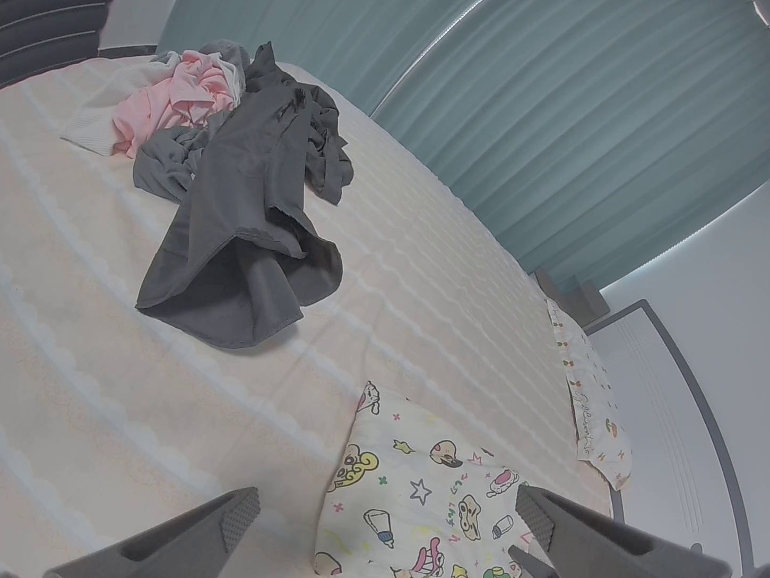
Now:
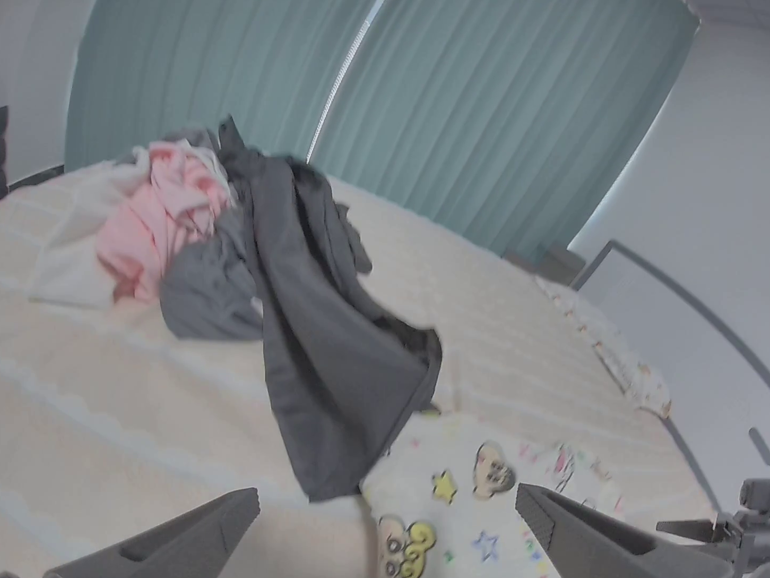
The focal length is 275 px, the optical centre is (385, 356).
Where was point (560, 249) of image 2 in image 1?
[591, 290]
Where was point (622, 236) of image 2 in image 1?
[655, 301]
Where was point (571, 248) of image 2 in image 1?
[602, 293]
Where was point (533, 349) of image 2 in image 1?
[481, 342]
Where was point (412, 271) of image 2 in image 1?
[391, 222]
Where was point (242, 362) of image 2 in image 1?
[163, 212]
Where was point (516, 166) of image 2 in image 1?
[576, 189]
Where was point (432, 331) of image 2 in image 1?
[334, 247]
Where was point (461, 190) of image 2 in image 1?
[513, 191]
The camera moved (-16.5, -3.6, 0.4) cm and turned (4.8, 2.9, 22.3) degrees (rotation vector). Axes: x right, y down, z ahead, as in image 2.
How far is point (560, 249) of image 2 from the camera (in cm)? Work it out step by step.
Match in image 1: (591, 290)
Lens distortion: too large to triangulate
Estimated depth ≈ 155.7 cm
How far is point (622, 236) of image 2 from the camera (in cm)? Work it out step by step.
Match in image 1: (655, 301)
Lens distortion: too large to triangulate
Estimated depth ≈ 119.1 cm
